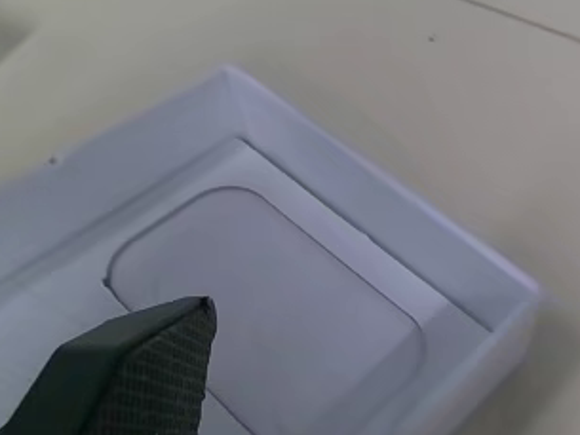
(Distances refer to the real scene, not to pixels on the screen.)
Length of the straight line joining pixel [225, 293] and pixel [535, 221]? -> ~8.2 cm.
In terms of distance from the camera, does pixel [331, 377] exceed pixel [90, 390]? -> Yep.
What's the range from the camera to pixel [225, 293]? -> ~18.7 cm.
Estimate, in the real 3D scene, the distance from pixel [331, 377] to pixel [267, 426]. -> ~1.8 cm.
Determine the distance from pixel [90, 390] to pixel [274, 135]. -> ~14.1 cm.
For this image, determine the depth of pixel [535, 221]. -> ~19.3 cm.
